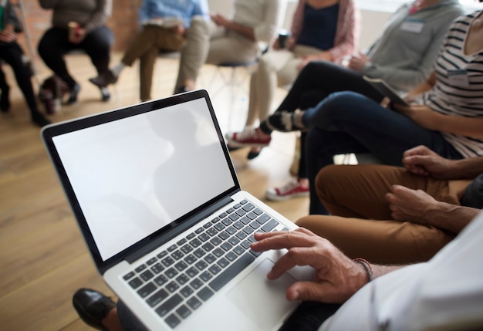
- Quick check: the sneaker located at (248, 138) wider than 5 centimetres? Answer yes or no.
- yes
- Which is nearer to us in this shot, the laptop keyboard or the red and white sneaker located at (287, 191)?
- Closer: the laptop keyboard
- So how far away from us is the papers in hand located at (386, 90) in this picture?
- I'd estimate 108.9 centimetres.
